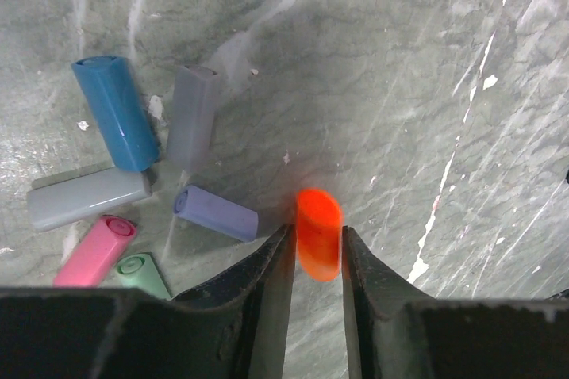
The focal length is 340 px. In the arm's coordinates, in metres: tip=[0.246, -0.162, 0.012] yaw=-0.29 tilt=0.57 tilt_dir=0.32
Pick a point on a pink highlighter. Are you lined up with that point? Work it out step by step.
Pink highlighter: pixel (99, 250)
Spot straight below the gripper: (319, 232)
Gap right in the picture ≈ -0.077 m
Gap up in the picture ≈ 0.020 m (measured in the arm's xy plane; from this camera angle, the point appears below the landing spot)
Picture right, in the arm's axes = (cos(yaw), sin(yaw)) = (cos(-0.29), sin(-0.29)) = (0.958, -0.286)
Picture up, in the arm's axes = (-sin(yaw), cos(yaw)) = (0.286, 0.958)
Move = gap right * picture right + gap up * picture up = -0.077 * (0.958, -0.286) + 0.020 * (0.286, 0.958) = (-0.068, 0.041) m
Goal = tip + move = (0.246, -0.162) + (-0.068, 0.041) = (0.178, -0.121) m
Length of the move = sqrt((-0.068)^2 + 0.041^2) = 0.079 m
Lined up (within 0.02 m)? 0.079 >= 0.02, so no
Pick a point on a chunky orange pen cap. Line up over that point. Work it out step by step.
Chunky orange pen cap: pixel (318, 209)
Spot straight below the gripper: (319, 232)
Gap right in the picture ≈ -0.001 m
Gap up in the picture ≈ 0.013 m
Picture right, in the arm's axes = (cos(yaw), sin(yaw)) = (cos(-0.29), sin(-0.29)) = (0.958, -0.286)
Picture up, in the arm's axes = (-sin(yaw), cos(yaw)) = (0.286, 0.958)
Move = gap right * picture right + gap up * picture up = -0.001 * (0.958, -0.286) + 0.013 * (0.286, 0.958) = (0.003, 0.013) m
Goal = tip + move = (0.246, -0.162) + (0.003, 0.013) = (0.249, -0.149) m
Length of the move = sqrt(0.003^2 + 0.013^2) = 0.013 m
Already lined up (within 0.02 m)? 0.013 < 0.02, so yes
